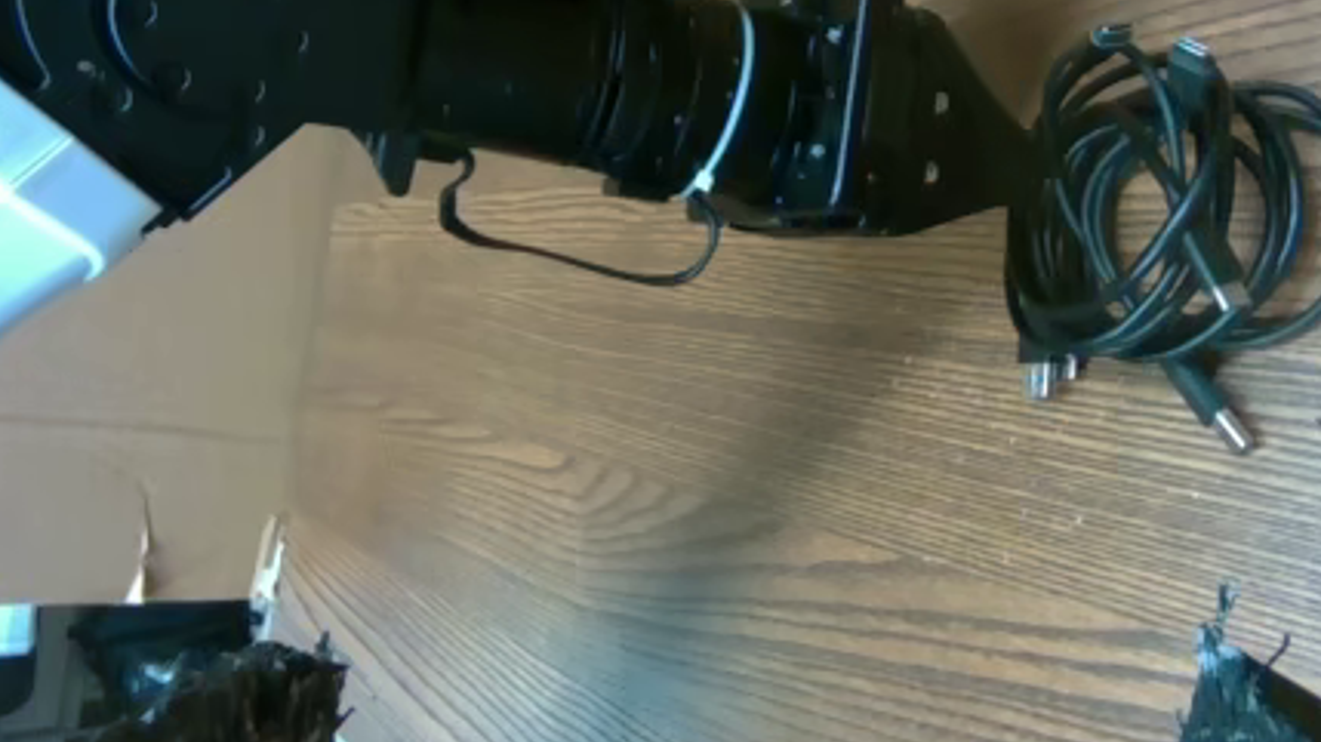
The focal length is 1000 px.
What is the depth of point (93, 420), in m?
0.829
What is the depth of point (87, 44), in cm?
19.4
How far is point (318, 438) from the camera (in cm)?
89.0
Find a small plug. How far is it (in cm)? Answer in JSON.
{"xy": [1193, 383], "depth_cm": 31.8}
